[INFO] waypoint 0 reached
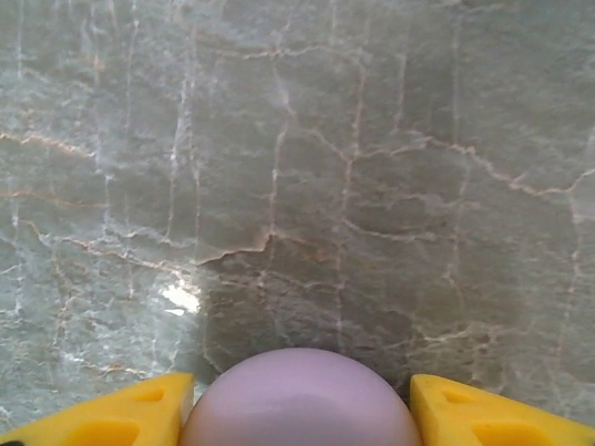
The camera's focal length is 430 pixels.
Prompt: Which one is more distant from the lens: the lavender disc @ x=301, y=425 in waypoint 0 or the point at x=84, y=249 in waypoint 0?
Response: point at x=84, y=249 in waypoint 0

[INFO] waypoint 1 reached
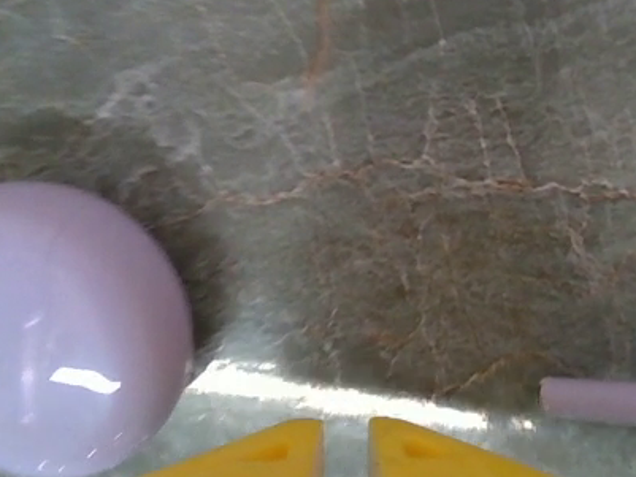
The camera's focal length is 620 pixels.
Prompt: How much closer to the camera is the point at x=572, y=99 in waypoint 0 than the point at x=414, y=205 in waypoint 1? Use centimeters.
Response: 2.1

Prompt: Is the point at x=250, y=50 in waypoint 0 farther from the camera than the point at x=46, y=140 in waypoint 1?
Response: no

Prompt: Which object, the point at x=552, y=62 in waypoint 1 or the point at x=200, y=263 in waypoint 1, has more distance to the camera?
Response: point at x=200, y=263 in waypoint 1

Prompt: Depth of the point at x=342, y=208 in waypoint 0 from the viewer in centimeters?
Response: 8.7

